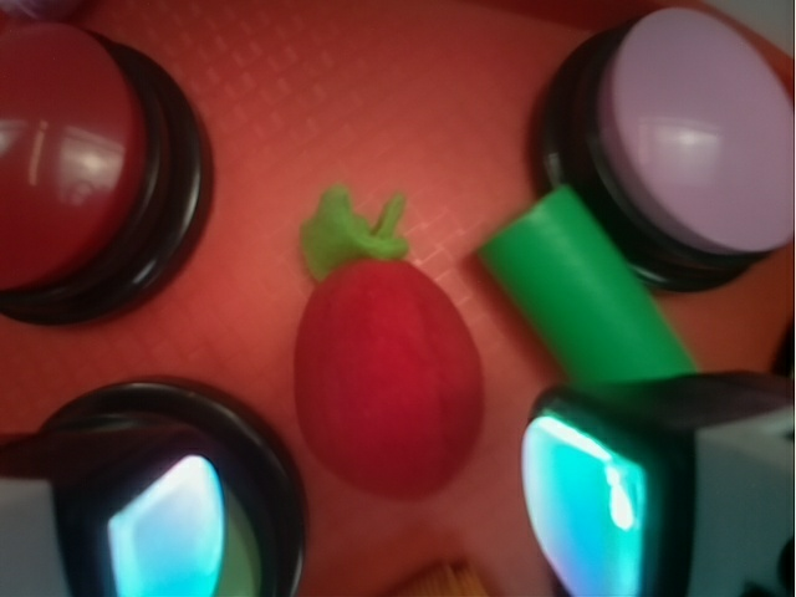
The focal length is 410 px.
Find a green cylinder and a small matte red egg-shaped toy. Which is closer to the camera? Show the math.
Green cylinder: pixel (578, 300), depth ≈ 9.9 cm
Small matte red egg-shaped toy: pixel (388, 379), depth ≈ 7.7 cm
Compare the depths: 7.7 < 9.9
Answer: small matte red egg-shaped toy
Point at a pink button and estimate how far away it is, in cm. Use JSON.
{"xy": [703, 138], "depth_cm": 9.6}
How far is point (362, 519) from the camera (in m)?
0.120
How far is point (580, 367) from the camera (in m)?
0.105
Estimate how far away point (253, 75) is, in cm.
12.5
